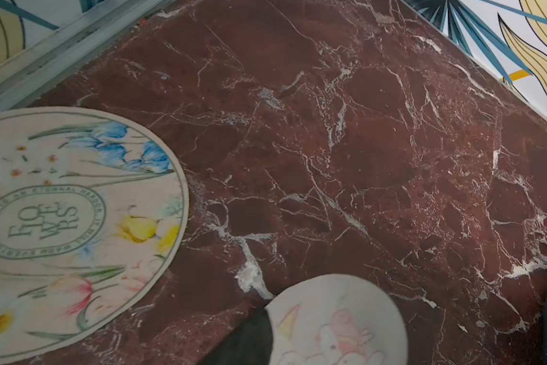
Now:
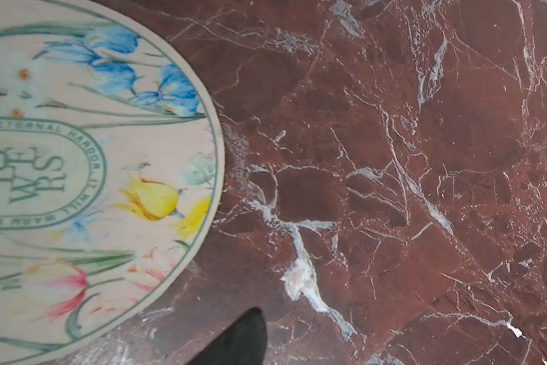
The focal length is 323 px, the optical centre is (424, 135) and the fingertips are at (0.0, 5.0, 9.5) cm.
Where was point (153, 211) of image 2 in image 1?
[139, 236]
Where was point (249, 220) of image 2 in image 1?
[208, 237]
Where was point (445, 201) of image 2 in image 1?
[358, 211]
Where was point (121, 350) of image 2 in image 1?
[116, 337]
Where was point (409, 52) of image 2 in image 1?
[318, 114]
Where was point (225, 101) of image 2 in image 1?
[187, 160]
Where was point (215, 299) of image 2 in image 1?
[185, 295]
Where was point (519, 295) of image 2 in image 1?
[429, 275]
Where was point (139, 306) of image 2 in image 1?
[128, 303]
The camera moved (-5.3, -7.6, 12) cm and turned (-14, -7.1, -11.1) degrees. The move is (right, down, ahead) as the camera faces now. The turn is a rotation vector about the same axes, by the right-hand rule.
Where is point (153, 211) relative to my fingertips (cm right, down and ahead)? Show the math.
Match in image 1: (139, 236)
Lens distortion: small
With the camera's turn undone = (139, 236) rotated by (14, 7.1, 11.1) degrees = (204, 103)
Parallax in y = 103 − 211 = -108 px
Pixels from centre = 103 − 135 = -32 px
Depth = (focal length × move down − pixels from centre × move ahead) / parallax = (323 × (-7.6) − (-32) × 12) / (-108) = (-2454.8 − (-384)) / (-108) = -2070.8 / (-108) = 19.2 cm
Right of the camera ≈ -16.2 cm
Down from the camera ≈ 4.2 cm
Offset = (right, down, depth) − fingertips = (-16.2, 4.2, 19.2) − (0.0, 5.0, 9.5) = (-16.2, -0.8, 9.7) cm
Is that point where the fingertips would close? no
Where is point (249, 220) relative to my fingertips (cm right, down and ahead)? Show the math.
Match in image 1: (208, 237)
Lens distortion: small
With the camera's turn undone = (208, 237) rotated by (14, 7.1, 11.1) degrees = (260, 116)
Parallax in y = 116 − 220 = -104 px
Pixels from centre = 116 − 135 = -19 px
Depth = (focal length × move down − pixels from centre × move ahead) / parallax = (323 × (-7.6) − (-19) × 12) / (-104) = (-2454.8 − (-228)) / (-104) = -2226.8 / (-104) = 21.4 cm
Right of the camera ≈ -11.7 cm
Down from the camera ≈ 5.2 cm
Offset = (right, down, depth) − fingertips = (-11.7, 5.2, 21.4) − (0.0, 5.0, 9.5) = (-11.7, 0.2, 11.9) cm
Is that point where the fingertips would close? no
